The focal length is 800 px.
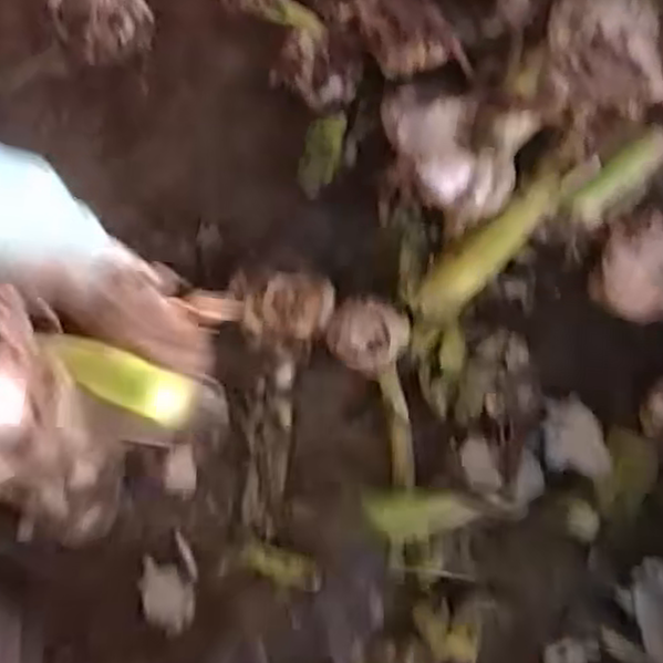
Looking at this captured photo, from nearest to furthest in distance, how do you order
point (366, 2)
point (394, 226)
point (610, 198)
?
point (610, 198) → point (366, 2) → point (394, 226)

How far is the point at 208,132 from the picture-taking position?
416mm

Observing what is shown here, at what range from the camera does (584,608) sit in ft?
1.232

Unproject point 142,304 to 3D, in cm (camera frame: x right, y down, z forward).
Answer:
(-5.1, -0.8, 22.3)

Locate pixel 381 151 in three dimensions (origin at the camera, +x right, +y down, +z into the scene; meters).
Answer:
(0.025, -0.091, 0.394)

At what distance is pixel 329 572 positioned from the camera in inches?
15.09

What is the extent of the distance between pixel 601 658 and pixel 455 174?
230 mm

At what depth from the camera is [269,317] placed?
14.07 inches

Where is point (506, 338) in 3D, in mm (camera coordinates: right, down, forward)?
(84, 2, 384)

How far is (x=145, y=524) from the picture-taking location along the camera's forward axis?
1.309 feet

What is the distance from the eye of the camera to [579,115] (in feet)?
1.041

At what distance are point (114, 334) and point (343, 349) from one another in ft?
0.536

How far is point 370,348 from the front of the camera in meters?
0.369

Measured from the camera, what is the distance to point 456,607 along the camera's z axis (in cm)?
37.2

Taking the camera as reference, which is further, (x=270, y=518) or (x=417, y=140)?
(x=270, y=518)

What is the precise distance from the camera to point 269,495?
387 mm

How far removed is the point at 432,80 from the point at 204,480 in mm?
210

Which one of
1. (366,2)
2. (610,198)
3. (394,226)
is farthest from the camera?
(394,226)

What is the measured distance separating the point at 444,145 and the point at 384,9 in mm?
98

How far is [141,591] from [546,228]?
0.255 m

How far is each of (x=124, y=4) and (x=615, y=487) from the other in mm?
325

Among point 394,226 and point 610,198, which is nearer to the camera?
point 610,198

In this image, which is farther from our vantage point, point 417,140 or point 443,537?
point 443,537
